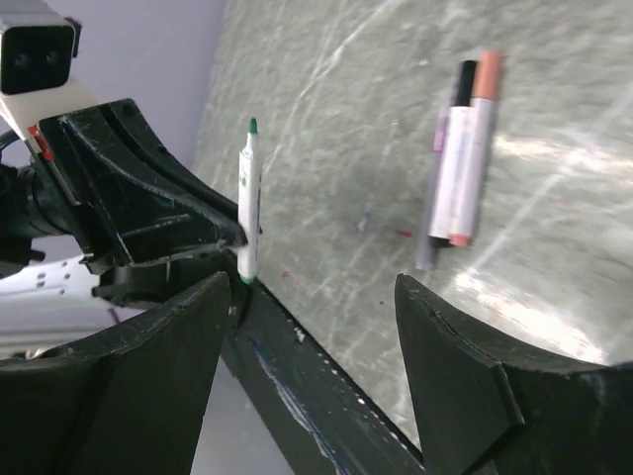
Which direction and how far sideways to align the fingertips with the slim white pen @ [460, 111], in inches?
The TCP must translate sideways to align with the slim white pen @ [460, 111], by 3.6 in to the right.
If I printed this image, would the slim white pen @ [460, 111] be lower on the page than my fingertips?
No.
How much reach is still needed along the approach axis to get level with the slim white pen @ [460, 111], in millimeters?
The slim white pen @ [460, 111] lies ahead of the gripper tips, along the gripper axis, by 140 mm.
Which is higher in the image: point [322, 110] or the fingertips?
In the image, point [322, 110] appears higher than the fingertips.
